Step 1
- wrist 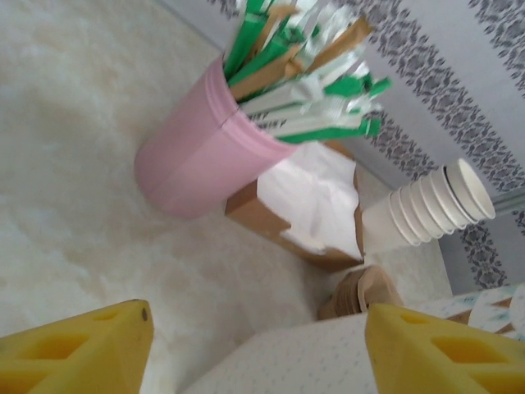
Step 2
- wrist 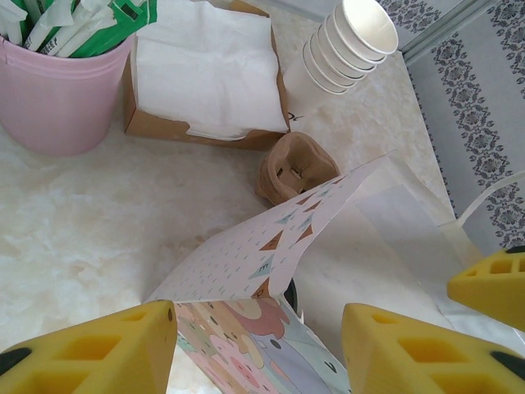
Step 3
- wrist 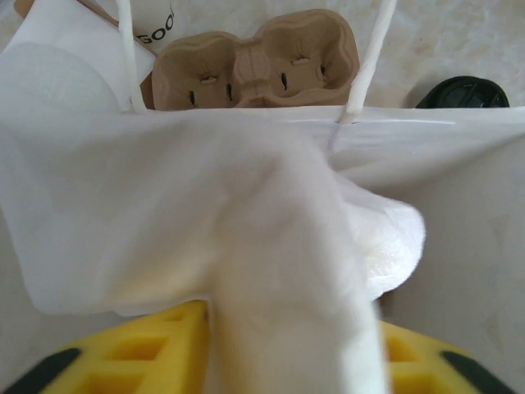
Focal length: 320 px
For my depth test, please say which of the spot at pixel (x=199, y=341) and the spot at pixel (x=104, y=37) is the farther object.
The spot at pixel (x=104, y=37)

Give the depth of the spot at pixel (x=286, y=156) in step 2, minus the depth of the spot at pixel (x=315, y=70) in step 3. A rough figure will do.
0.08 metres

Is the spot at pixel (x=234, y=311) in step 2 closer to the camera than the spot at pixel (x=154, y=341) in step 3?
No

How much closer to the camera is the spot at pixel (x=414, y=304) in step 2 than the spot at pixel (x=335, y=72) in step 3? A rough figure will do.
0.11 metres

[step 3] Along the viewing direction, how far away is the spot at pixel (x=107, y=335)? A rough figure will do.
Approximately 0.07 metres

